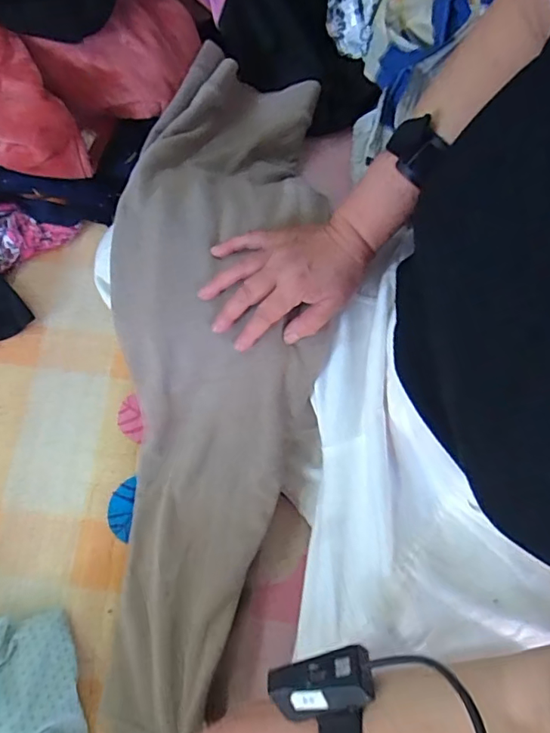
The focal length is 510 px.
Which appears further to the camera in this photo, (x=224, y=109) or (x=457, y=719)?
(x=224, y=109)

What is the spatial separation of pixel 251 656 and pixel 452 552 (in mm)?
246

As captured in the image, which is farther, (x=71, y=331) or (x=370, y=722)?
(x=71, y=331)

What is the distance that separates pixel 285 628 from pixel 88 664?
8.22 inches

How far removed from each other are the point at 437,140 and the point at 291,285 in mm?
153

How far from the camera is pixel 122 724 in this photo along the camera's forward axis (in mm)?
445

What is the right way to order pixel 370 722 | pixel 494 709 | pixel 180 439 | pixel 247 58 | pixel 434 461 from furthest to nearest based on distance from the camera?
pixel 247 58
pixel 180 439
pixel 434 461
pixel 370 722
pixel 494 709

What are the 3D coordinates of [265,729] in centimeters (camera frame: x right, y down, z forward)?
(-1.1, 26.8, 37.9)

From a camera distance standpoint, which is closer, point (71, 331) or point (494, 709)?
point (494, 709)

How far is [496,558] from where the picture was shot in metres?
0.421

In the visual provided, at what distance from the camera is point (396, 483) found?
0.436m

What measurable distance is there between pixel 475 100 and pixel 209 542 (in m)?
0.440

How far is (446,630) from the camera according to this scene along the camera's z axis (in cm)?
40.2

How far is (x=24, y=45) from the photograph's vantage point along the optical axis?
0.517 m

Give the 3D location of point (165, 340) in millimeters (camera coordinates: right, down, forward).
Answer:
(-106, -24, 461)

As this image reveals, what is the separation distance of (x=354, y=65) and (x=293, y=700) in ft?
2.345

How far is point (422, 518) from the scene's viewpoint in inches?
17.16

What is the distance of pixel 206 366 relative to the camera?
18.54 inches

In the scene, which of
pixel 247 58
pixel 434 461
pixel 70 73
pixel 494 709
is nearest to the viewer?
pixel 494 709

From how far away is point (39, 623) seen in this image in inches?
19.45

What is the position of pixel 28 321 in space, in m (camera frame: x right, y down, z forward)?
(-0.308, -0.055, 0.587)

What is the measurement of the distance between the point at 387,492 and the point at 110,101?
530 millimetres

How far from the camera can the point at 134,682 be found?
0.459 m
